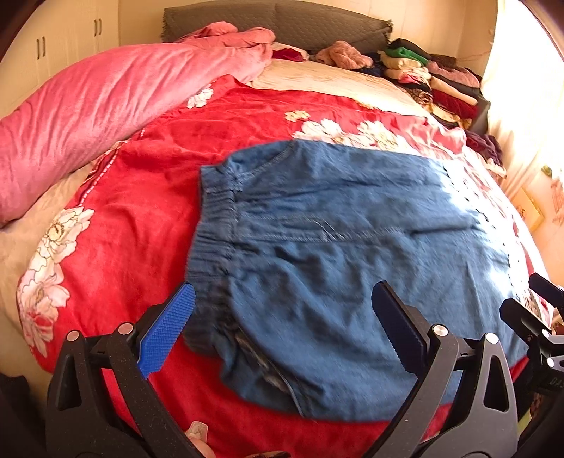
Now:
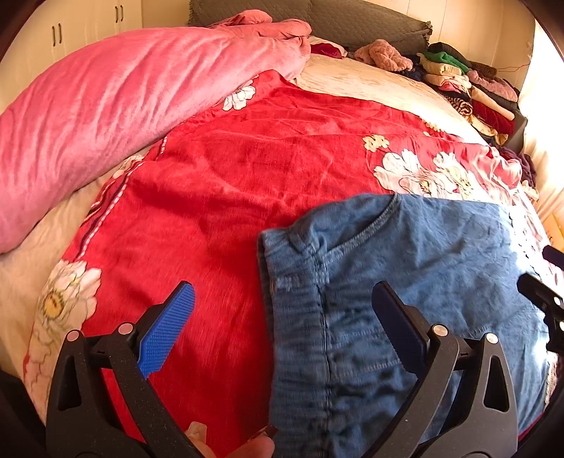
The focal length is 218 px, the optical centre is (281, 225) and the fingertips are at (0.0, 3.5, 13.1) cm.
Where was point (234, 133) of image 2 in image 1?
[192, 119]
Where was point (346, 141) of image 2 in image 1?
[270, 116]
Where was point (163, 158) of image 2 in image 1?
[142, 138]
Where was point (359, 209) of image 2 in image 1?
[265, 147]
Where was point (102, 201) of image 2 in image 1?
[97, 169]
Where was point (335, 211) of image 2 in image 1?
[247, 150]
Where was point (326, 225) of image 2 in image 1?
[241, 157]
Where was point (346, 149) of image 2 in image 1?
[270, 121]
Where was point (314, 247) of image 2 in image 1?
[232, 170]
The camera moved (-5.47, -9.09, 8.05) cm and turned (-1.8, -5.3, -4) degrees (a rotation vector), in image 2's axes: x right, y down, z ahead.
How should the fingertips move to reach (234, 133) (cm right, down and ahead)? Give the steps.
Same point in image 1: (192, 119)
Lens distortion: too large to triangulate
Depth by eye ~ 26.0 cm
Right of the camera ~ -6.1 cm
Down from the camera ~ -11.9 cm
From the fingertips = (right, down, depth) - fingertips = (-6.1, -11.9, 26.0) - (0.0, 3.5, 13.1) = (-6.1, -15.4, 12.9) cm
Between the fingers? no
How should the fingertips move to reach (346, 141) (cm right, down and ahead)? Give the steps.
Same point in image 1: (270, 116)
Lens distortion: too large to triangulate
Depth by eye ~ 25.2 cm
Right of the camera ~ 8.1 cm
Down from the camera ~ -10.5 cm
From the fingertips = (right, down, depth) - fingertips = (8.1, -10.5, 25.2) - (0.0, 3.5, 13.1) = (8.1, -14.0, 12.1) cm
Between the fingers? no
